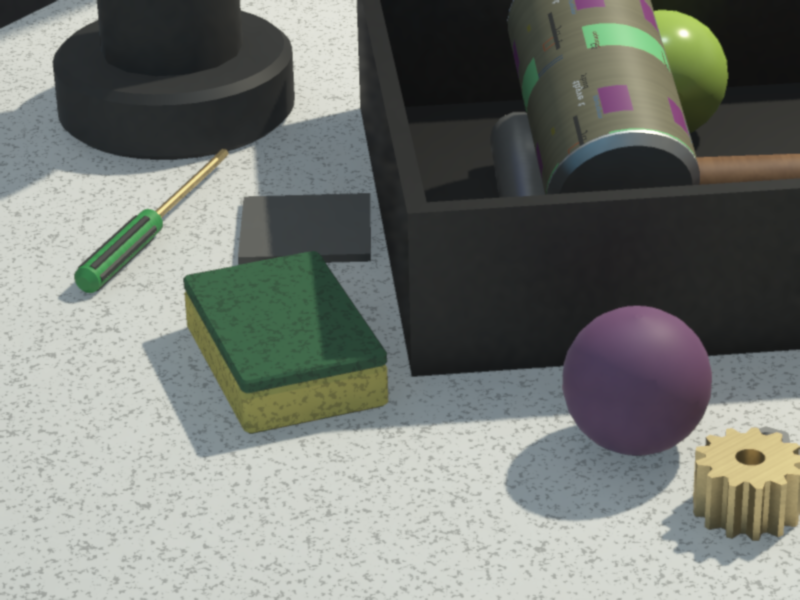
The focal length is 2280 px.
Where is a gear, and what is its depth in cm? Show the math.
Pixel: (747, 483)
Endpoints: (746, 432), (746, 534)
Span in pixels = 534 − 432 = 102 px
Actual span ≈ 3.9 cm
Distance = focal length × actual span / span in pixels = 2280 × 3.9 / 102 = 87.2 cm
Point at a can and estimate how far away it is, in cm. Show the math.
Pixel: (600, 96)
Endpoints: (526, 110), (672, 77)
Span in pixels = √((672 − 526)² + (110 − 77)²) = 150 px
Actual span ≈ 6.5 cm
Distance = focal length × actual span / span in pixels = 2280 × 6.5 / 150 = 98.8 cm
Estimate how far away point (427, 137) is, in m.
1.115
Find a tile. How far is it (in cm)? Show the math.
Pixel: (306, 227)
Endpoints: (240, 230), (370, 227)
Span in pixels = √((370 − 240)² + (230 − 227)²) = 130 px
Actual span ≈ 5.9 cm
Distance = focal length × actual span / span in pixels = 2280 × 5.9 / 130 = 103.5 cm
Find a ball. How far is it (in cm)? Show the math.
Pixel: (637, 381)
Endpoints: (584, 328), (689, 433)
Span in pixels = √((689 − 584)² + (433 − 328)²) = 148 px
Actual span ≈ 5.6 cm
Distance = focal length × actual span / span in pixels = 2280 × 5.6 / 148 = 86.3 cm
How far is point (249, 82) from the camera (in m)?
1.103
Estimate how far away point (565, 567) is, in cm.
81.4
